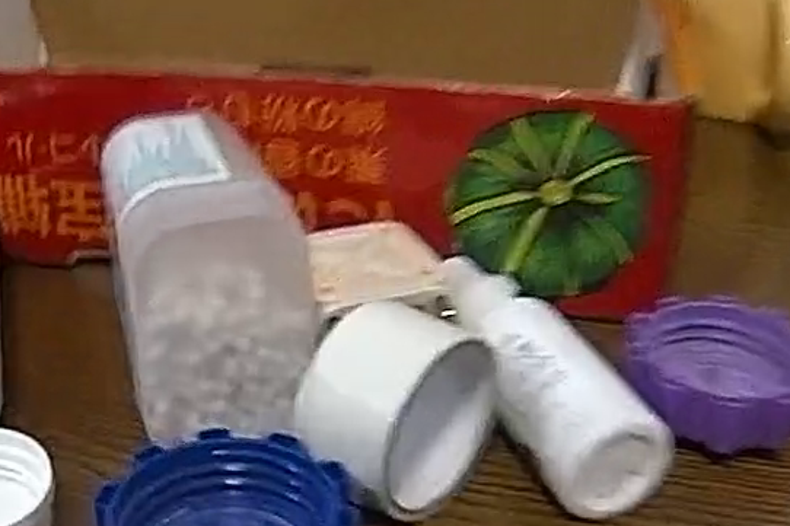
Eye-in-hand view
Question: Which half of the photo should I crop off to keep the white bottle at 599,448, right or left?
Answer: Left

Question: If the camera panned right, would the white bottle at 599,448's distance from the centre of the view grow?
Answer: No

